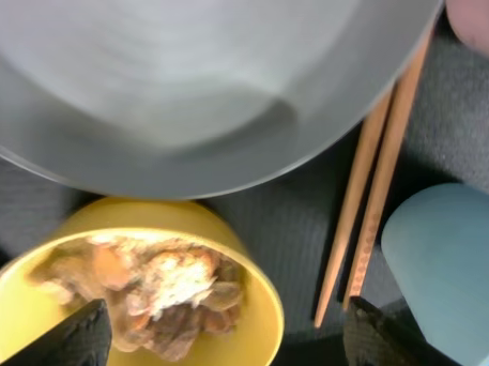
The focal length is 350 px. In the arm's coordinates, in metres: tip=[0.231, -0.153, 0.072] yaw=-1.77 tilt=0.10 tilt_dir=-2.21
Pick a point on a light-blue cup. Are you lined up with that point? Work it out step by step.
Light-blue cup: pixel (479, 258)
Going straight down, the gripper lands at: (214, 201)
Offset right in the image ≈ 0.104 m
Offset up in the image ≈ -0.013 m
Image right, in the arm's axes = (cos(yaw), sin(yaw)) = (cos(-1.77), sin(-1.77)) = (-0.198, -0.980)
Image up, in the arm's axes = (-sin(yaw), cos(yaw)) = (0.980, -0.198)
Move = offset right × image right + offset up × image up = 0.104 × (-0.198, -0.980) + (-0.013) × (0.980, -0.198) = (-0.033, -0.099) m
New position = tip + move = (0.231, -0.153) + (-0.033, -0.099) = (0.198, -0.252) m
Distance to move = √((-0.033)² + (-0.099)²) = 0.104 m
Lined up (within 0.02 m)? 0.104 ≥ 0.02, so no
